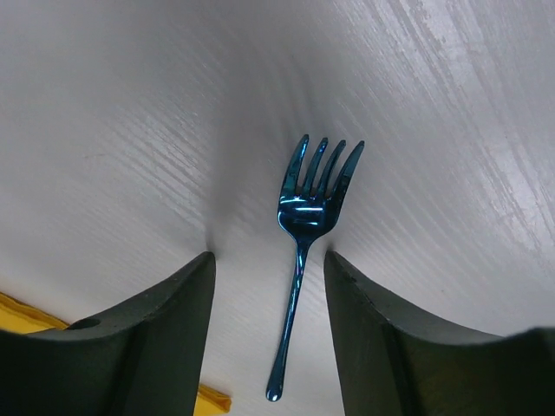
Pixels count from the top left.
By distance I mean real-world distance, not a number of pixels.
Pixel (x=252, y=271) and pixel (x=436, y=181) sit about 86 mm from each other.
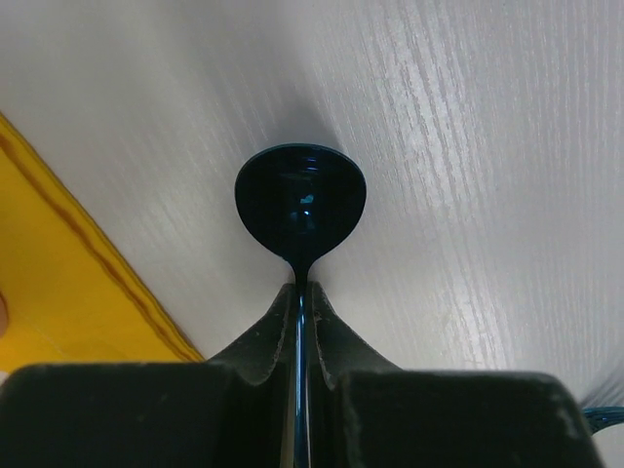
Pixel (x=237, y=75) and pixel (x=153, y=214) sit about 56 mm from each other.
